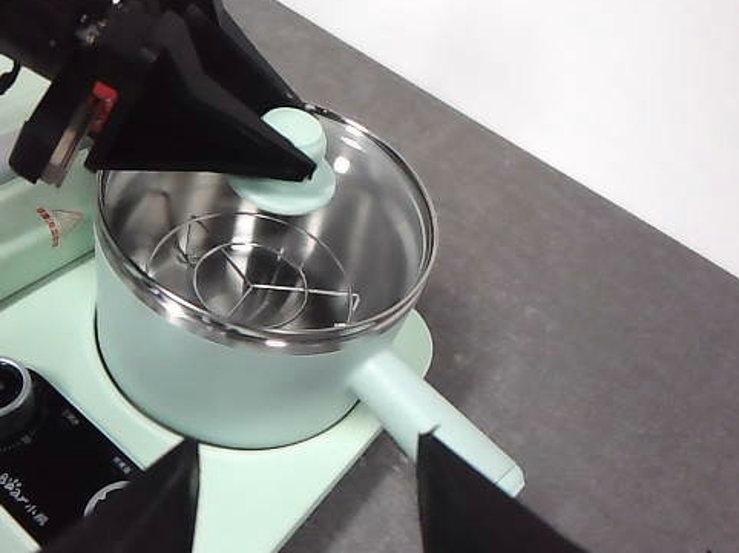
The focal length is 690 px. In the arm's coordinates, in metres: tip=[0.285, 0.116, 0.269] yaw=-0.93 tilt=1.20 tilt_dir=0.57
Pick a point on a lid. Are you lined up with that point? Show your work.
Lid: at (379, 212)
Going straight down, the gripper lands: below the image
Offset right in the image ≈ 0.053 m
Offset up in the image ≈ 0.209 m
Image right, in the arm's axes = (cos(yaw), sin(yaw)) = (cos(-0.93), sin(-0.93)) = (0.598, -0.802)
Image up, in the arm's axes = (-sin(yaw), cos(yaw)) = (0.802, 0.598)
Move = offset right × image right + offset up × image up = 0.053 × (0.598, -0.802) + 0.209 × (0.802, 0.598) = (0.199, 0.082) m
Target = tip + move = (0.285, 0.116) + (0.199, 0.082) = (0.484, 0.198) m
Length of the move = √(0.199² + 0.082²) = 0.215 m
Lined up (within 0.02 m)? 0.215 ≥ 0.02, so no
